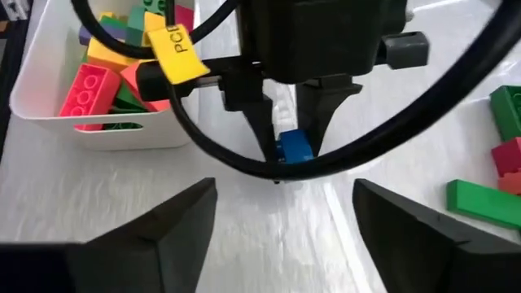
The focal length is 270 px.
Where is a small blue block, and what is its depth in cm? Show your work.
Position in the image: (295, 146)
Endpoints: (282, 151), (307, 142)
Size in the image = √((307 − 282)² + (151 − 142)²) = 27 px
Physical size ≈ 2.0 cm
Distance = focal length × physical size ÷ size in the image = 270 × 2.0 ÷ 27 = 20.0 cm
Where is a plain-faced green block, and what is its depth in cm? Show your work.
Position in the image: (480, 203)
Endpoints: (480, 219), (489, 187)
Size in the image = √((489 − 480)² + (219 − 187)²) = 33 px
Physical size ≈ 3.2 cm
Distance = focal length × physical size ÷ size in the image = 270 × 3.2 ÷ 33 = 26.2 cm
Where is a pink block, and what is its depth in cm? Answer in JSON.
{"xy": [94, 88], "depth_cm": 24.6}
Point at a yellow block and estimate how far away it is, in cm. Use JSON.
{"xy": [103, 58], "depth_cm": 25.0}
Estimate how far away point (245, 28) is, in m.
0.153
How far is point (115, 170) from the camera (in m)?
0.272
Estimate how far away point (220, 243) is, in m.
0.245
